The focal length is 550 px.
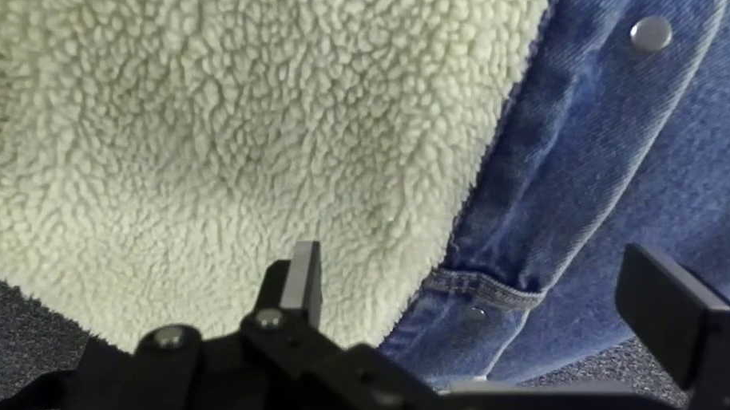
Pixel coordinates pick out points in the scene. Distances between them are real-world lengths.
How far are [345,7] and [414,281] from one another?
10.3cm

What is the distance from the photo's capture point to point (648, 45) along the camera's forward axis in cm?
14.7

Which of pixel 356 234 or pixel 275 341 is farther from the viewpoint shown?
pixel 356 234

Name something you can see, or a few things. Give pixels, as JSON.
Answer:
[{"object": "snap-button band", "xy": [535, 227]}]

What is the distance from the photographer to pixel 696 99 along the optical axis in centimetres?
16.0

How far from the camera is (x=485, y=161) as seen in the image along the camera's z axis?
0.174 metres

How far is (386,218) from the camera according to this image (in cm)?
17.8

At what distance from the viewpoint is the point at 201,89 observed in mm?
155

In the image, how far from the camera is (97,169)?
17.1 centimetres

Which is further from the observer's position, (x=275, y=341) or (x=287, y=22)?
(x=287, y=22)

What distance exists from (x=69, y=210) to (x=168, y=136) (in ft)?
0.142

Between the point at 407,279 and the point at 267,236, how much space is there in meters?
0.053

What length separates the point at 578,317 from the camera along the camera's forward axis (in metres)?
0.233

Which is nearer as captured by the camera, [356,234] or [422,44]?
[422,44]

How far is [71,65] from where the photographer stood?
0.148 m

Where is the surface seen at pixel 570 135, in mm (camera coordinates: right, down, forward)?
(63, -21, 167)

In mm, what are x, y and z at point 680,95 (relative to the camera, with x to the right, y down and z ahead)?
(88, -31, 153)
